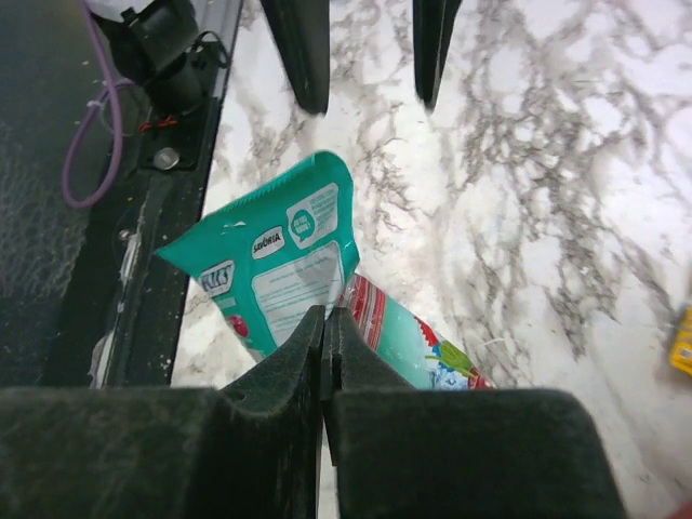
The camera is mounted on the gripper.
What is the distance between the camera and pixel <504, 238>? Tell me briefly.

It's roughly 437 mm from the lens.

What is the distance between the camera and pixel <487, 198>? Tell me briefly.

It's roughly 456 mm from the lens.

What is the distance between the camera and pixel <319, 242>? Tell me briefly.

It's roughly 146 mm from the lens.

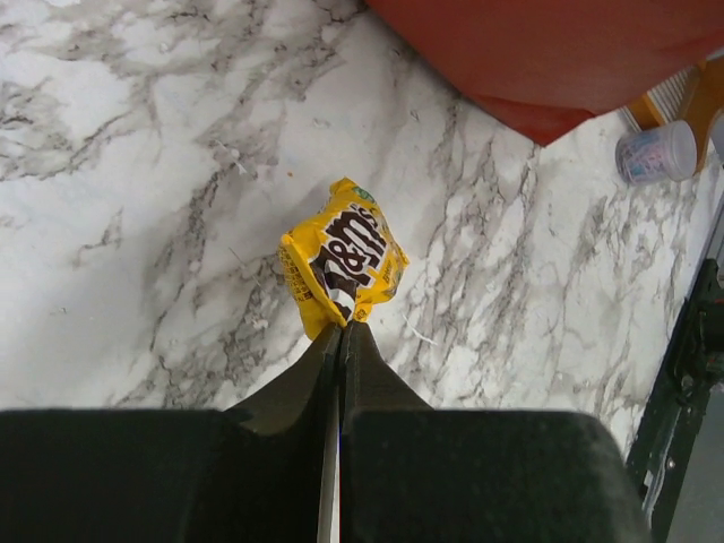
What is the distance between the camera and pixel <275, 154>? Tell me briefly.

It's roughly 258 mm from the lens.

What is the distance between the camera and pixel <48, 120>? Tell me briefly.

It's roughly 197 mm from the lens.

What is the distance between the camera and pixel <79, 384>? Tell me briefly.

It's roughly 199 mm from the lens.

